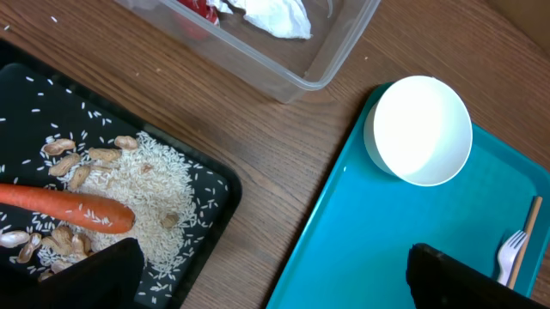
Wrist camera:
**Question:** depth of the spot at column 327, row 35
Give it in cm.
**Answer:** Roughly 33.8 centimetres.

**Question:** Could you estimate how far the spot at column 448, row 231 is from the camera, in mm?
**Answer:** 350 millimetres.

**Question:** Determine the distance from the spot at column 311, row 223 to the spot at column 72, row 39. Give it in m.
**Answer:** approx 0.317 metres

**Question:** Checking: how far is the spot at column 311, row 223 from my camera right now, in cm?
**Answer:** Estimated at 31.2 centimetres.

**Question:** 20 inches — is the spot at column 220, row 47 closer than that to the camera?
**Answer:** yes

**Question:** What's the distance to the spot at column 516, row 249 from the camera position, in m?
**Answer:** 0.360 metres or so.

